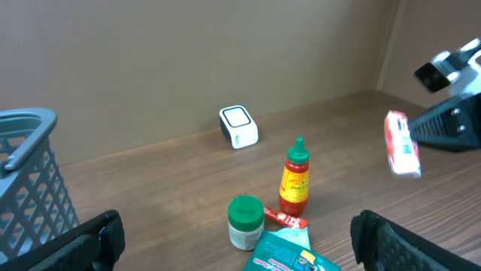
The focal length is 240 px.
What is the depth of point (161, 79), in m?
0.699
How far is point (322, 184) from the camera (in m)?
0.598
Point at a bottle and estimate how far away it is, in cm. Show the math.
Location: (294, 183)
Edges: (282, 175), (308, 177)
Apparent size = √((308 - 282)² + (177 - 175)²) = 26 px
Actual size ≈ 5.0 cm
Depth = focal length · actual size / apparent size = 240 · 5.0 / 26 = 46.2 cm
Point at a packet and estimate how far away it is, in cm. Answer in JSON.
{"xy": [279, 255], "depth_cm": 39.4}
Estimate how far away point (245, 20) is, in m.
0.721
